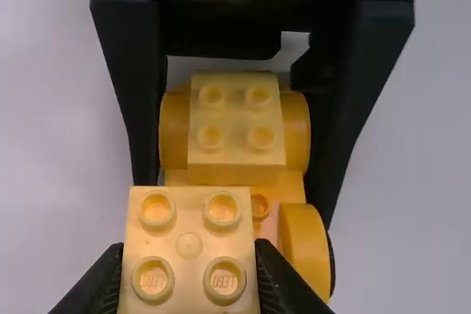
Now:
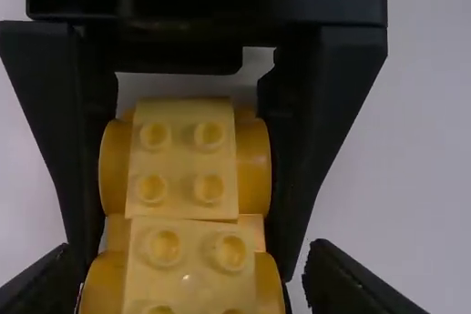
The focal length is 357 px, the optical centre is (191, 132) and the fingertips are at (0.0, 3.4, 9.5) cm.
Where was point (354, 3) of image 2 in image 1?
out of view
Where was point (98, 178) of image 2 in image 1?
[159, 138]
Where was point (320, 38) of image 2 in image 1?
[356, 11]
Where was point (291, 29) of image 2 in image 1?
[331, 6]
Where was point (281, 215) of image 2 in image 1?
[320, 167]
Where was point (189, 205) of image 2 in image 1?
[243, 152]
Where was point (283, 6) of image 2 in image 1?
out of view
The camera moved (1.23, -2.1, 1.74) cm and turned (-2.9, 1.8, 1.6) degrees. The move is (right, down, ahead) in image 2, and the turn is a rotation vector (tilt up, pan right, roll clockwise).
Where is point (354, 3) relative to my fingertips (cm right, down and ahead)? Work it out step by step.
Match in image 1: out of view, so can't triangulate
Depth ≈ 8.9 cm
Right of the camera = (x - centre x) * depth / focal length = (354 - 191) * 8.9 / 357 = 4.1 cm
Down from the camera = (y - centre y) * depth / focal length = (3 - 132) * 8.9 / 357 = -3.2 cm
From the fingertips = (right, down, depth) - fingertips = (4.1, -3.2, 8.9) - (0.0, 3.4, 9.5) = (4.1, -6.6, -0.6) cm
Would the fingertips close on that exact spot? no
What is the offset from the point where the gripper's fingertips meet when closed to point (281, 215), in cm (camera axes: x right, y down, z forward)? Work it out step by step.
Match in image 1: (320, 167)
Lens distortion: small
Corrected for the turn = (320, 167) rotated by (2.9, -1.8, -1.6) degrees = (308, 145)
Disparity in y = 145 - 215 = -70 px
Pixels from centre = 145 - 132 = 13 px
Depth = (focal length * move down - pixels from centre * move ahead) / disparity = (357 * (-2.1) - 13 * 1.74) / (-70) = (-749.7 - 22.62) / (-70) = -772.32 / (-70) = 11.0 cm
Right of the camera = (x - centre x) * depth / focal length = (281 - 191) * 11.0 / 357 = 2.8 cm
Down from the camera = (y - centre y) * depth / focal length = (215 - 132) * 11.0 / 357 = 2.6 cm
From the fingertips = (right, down, depth) - fingertips = (2.8, 2.6, 11.0) - (0.0, 3.4, 9.5) = (2.8, -0.8, 1.5) cm
Would the fingertips close on that exact spot? no
